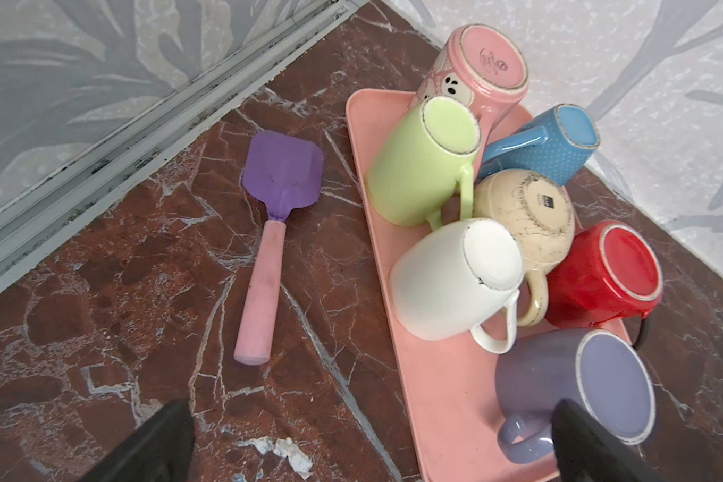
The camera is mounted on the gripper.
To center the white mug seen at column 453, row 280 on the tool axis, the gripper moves 6 centimetres to the right and 6 centimetres down.
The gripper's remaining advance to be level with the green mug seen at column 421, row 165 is 22 centimetres.
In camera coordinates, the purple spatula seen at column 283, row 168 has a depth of 32 centimetres.
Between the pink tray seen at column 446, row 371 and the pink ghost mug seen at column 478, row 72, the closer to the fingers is the pink tray.
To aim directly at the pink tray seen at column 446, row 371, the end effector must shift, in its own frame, down.
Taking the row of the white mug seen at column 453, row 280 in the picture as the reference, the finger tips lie below it.
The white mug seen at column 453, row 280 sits 17 centimetres from the gripper's fingertips.
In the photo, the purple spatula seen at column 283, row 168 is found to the left of the gripper.
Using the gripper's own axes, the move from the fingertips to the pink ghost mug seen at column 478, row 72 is 9 centimetres to the right, 5 centimetres up and 27 centimetres forward.
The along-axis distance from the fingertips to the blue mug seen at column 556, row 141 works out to 28 centimetres.
